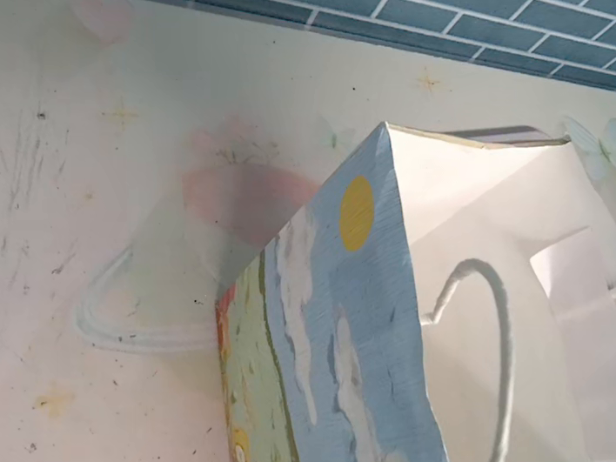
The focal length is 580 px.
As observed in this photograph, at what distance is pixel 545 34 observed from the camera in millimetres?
674

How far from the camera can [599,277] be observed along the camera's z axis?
26.2 cm

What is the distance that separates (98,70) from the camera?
1.629 ft

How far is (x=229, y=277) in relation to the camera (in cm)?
48.0

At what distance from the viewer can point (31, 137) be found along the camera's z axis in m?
0.461

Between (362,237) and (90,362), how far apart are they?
266 millimetres

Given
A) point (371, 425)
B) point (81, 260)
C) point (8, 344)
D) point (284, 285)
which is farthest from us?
point (81, 260)

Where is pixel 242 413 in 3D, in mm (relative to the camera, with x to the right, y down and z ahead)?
(-44, 116, 403)

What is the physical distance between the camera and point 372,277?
235 millimetres

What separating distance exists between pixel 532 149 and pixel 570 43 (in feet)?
1.703

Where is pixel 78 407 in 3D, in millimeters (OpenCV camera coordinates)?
(-157, 113, 411)

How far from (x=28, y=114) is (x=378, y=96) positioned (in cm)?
32.5

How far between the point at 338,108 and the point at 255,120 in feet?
0.297

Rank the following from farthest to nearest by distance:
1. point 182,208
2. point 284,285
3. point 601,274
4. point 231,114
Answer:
1. point 231,114
2. point 182,208
3. point 284,285
4. point 601,274

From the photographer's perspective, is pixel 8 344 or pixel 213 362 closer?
pixel 8 344

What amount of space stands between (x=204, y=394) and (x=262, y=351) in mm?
108

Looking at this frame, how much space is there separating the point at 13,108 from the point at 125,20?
0.401 feet

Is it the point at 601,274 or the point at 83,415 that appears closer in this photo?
the point at 601,274

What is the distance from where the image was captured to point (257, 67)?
21.92 inches

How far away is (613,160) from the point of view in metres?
0.719

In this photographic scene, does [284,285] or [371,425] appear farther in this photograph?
[284,285]

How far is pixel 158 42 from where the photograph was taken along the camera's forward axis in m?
0.525

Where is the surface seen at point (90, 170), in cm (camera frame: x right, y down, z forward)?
(-17.1, -4.5, 46.8)
